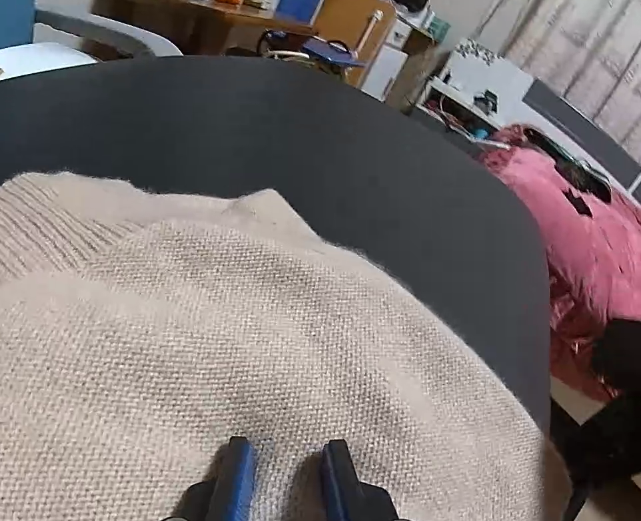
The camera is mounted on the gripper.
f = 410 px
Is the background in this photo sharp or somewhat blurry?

Somewhat blurry

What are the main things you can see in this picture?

Beige knitwear, dark rounded tabletop, gripper fingers, chair, desk, bed with pink cover, curtain

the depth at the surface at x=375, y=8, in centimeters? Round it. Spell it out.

One hundred eighty-one centimetres.

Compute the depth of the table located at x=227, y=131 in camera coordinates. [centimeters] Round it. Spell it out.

Thirty-four centimetres.

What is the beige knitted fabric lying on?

A dark, rounded surface

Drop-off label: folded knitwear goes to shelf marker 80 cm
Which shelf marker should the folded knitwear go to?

80 cm

